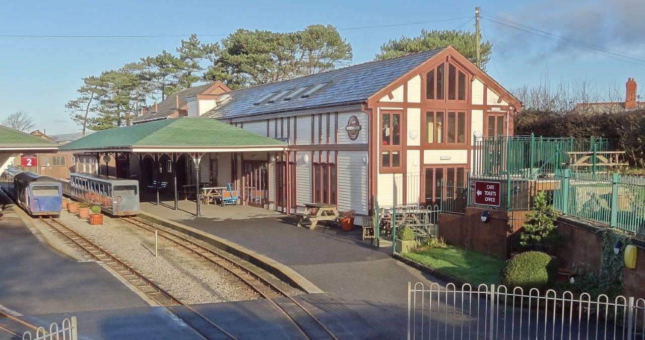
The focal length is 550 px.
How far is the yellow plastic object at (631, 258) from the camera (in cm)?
896.1
